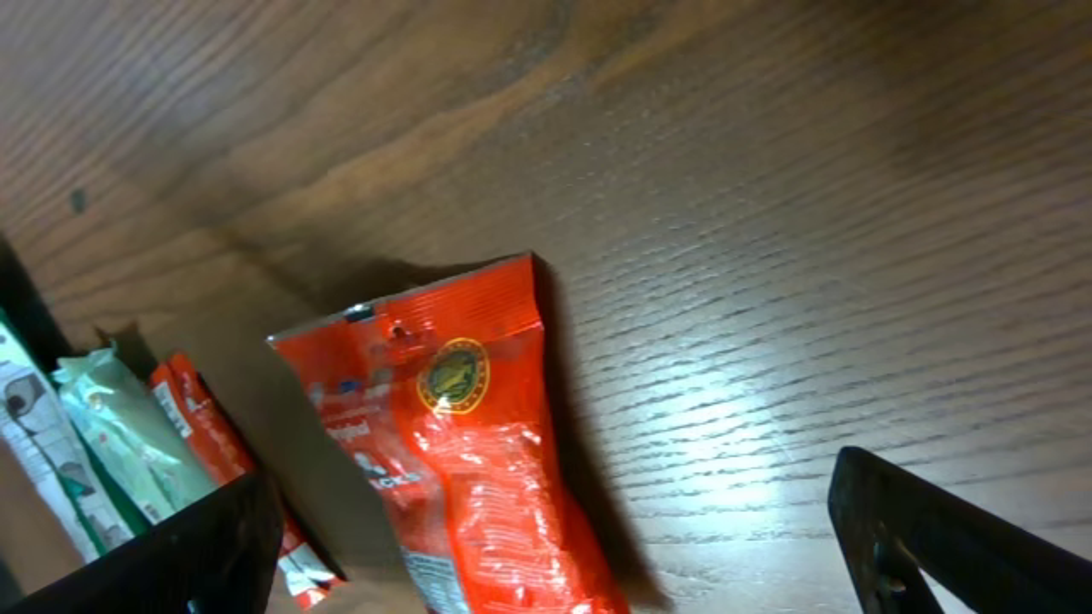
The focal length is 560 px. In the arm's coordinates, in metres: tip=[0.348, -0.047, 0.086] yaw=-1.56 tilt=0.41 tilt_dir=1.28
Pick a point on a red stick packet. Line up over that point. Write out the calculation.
Red stick packet: pixel (418, 365)
Spot straight below the gripper: (659, 325)
Offset right in the picture ≈ -0.082 m
Offset up in the picture ≈ -0.020 m
Picture right, in the arm's axes = (cos(yaw), sin(yaw)) = (cos(-1.56), sin(-1.56)) = (0.011, -1.000)
Picture up, in the arm's axes = (-sin(yaw), cos(yaw)) = (1.000, 0.011)
Move = offset right × picture right + offset up × picture up = -0.082 × (0.011, -1.000) + (-0.020) × (1.000, 0.011) = (-0.021, 0.082) m
Goal = tip + move = (0.348, -0.047) + (-0.021, 0.082) = (0.327, 0.035) m
Distance to move = √((-0.021)² + 0.082²) = 0.085 m
Lined up to begin with (within 0.02 m)? 0.085 ≥ 0.02, so no
